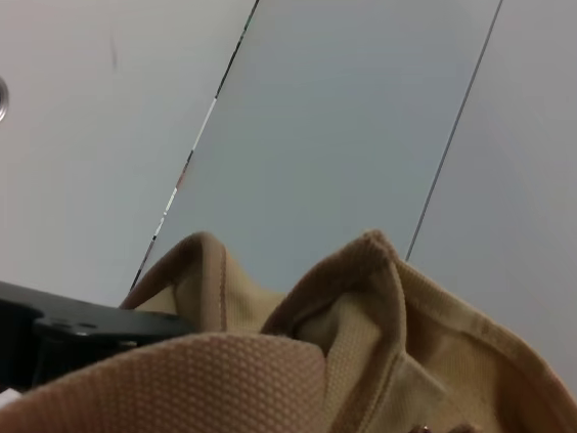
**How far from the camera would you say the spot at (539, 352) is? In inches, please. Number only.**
20.8

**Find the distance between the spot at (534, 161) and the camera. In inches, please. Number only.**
23.4

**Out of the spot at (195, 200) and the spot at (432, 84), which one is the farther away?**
spot at (195, 200)

